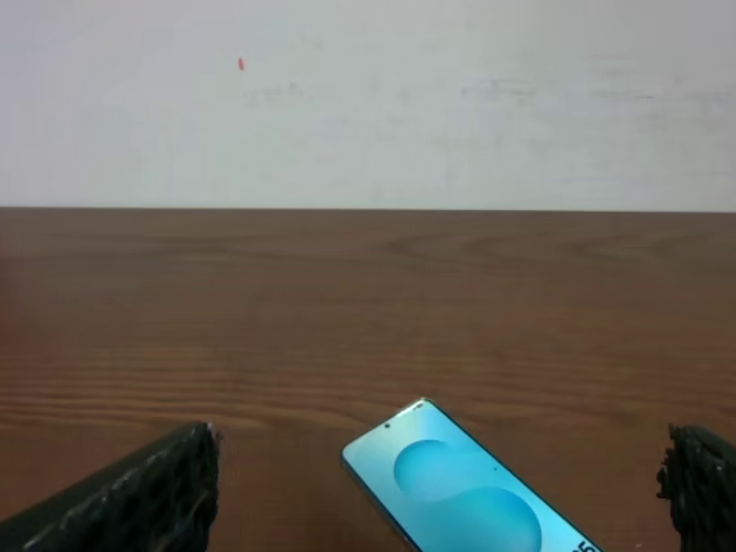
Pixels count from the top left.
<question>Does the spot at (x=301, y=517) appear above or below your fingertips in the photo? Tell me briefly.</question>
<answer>The spot at (x=301, y=517) appears below the fingertips in the photo.</answer>
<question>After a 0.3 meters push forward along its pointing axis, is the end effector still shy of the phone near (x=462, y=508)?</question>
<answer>No.</answer>
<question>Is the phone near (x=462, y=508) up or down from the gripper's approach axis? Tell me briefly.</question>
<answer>You'd move down.</answer>
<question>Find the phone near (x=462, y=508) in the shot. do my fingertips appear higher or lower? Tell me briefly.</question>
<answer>In the shot, the fingertips appear higher than the phone near (x=462, y=508).</answer>
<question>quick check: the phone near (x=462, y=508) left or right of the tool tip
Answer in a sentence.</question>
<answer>In the photo, the phone near (x=462, y=508) is found to the right of the gripper.</answer>
